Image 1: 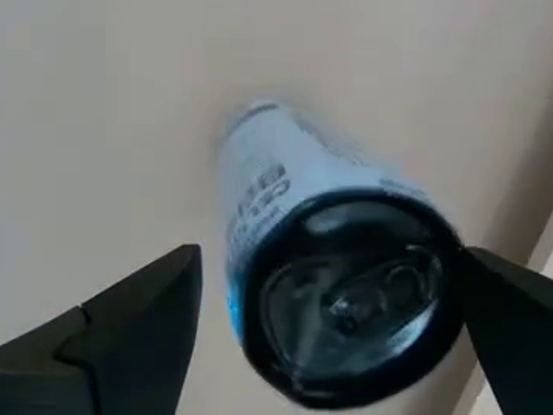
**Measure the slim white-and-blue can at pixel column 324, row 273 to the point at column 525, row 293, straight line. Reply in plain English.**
About 3.6 cm, straight-line.

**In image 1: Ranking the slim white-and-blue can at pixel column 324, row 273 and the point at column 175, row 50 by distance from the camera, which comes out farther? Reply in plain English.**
The point at column 175, row 50 sits farther back.

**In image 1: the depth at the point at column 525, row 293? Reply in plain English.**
About 8.1 cm.

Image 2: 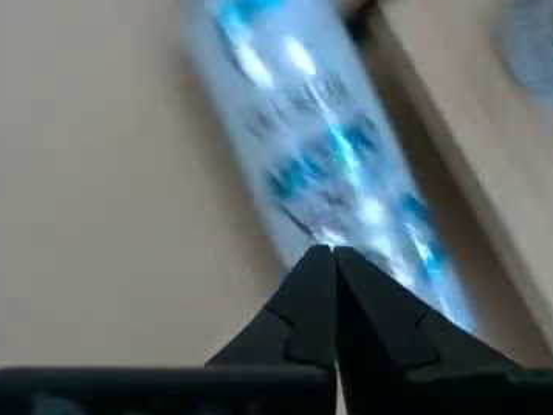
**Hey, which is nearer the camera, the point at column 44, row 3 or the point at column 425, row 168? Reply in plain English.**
The point at column 44, row 3 is in front.

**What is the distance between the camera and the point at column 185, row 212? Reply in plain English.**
Close to 19.8 cm.

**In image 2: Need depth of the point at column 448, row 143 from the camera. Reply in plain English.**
19.3 cm.

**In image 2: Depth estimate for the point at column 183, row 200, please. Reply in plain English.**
Somewhere near 19.8 cm.

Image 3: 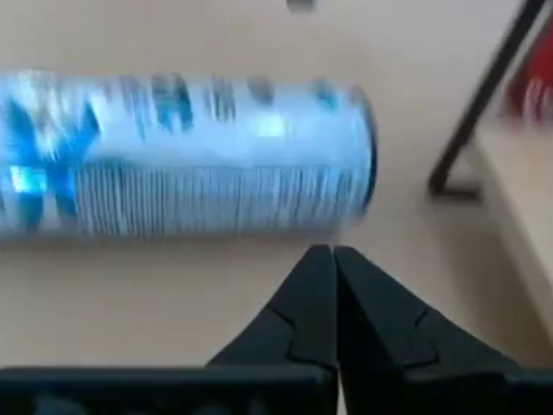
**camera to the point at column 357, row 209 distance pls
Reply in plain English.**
About 20.3 cm from the camera.

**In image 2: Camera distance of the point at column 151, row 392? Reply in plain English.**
I'd estimate 3.5 cm.

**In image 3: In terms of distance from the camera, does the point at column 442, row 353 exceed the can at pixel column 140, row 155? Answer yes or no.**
no

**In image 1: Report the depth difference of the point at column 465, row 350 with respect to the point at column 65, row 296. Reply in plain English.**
Depth difference is 4.6 cm.

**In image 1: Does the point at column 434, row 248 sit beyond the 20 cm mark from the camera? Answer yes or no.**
no

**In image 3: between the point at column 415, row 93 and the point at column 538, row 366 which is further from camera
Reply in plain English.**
Probably the point at column 415, row 93.

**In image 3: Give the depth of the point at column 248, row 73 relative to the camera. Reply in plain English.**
About 28.5 cm from the camera.

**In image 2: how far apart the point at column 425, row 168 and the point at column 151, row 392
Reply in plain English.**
That's roughly 22.0 cm.

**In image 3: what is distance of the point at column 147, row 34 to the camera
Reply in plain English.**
29.1 cm or so.

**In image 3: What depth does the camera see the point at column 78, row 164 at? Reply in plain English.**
Around 16.7 cm.

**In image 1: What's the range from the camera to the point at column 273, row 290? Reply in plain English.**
Looks like 9.9 cm.

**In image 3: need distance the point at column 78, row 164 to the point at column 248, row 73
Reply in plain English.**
About 14.3 cm apart.

